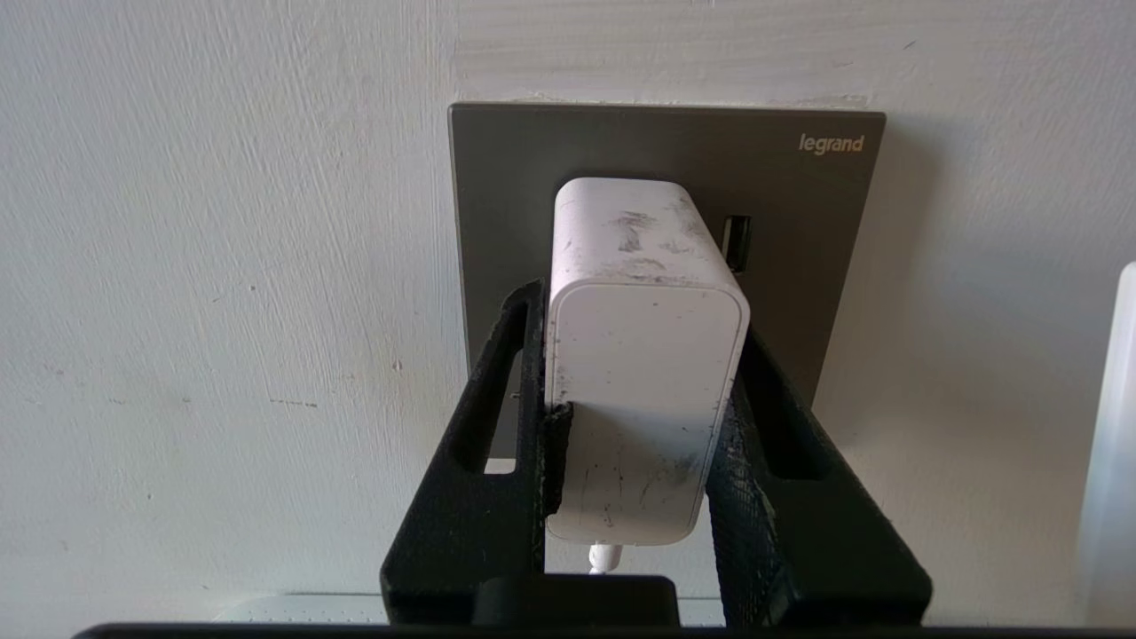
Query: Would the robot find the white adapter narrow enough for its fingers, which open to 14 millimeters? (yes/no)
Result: No.
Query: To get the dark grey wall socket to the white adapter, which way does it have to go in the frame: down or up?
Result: Down.
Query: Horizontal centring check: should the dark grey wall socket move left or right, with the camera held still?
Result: Left.
